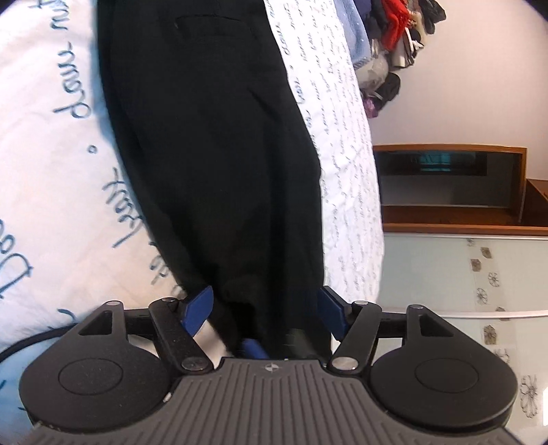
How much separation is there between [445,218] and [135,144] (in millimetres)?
2815

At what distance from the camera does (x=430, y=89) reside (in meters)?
1.836

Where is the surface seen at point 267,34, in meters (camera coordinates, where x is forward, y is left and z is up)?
(0.221, 0.003, 0.214)

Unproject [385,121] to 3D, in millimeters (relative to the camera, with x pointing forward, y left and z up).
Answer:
(2258, -1183, 1106)

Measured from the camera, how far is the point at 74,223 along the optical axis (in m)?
0.102

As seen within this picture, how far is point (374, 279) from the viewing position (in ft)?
2.713

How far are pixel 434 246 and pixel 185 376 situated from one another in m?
1.764

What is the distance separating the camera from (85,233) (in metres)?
0.108

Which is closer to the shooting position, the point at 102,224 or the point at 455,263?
the point at 102,224

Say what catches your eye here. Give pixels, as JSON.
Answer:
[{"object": "white sheet", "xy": [51, 164]}]

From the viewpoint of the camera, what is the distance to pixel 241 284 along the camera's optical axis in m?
0.207

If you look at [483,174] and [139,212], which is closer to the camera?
[139,212]

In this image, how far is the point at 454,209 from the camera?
236.1cm

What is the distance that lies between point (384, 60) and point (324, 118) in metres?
1.953

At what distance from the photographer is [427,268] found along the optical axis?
1275 millimetres

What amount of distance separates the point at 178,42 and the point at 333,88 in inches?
15.81

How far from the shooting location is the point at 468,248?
1.294 m

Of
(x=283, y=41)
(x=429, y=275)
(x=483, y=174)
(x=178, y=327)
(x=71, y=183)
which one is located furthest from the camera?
(x=483, y=174)
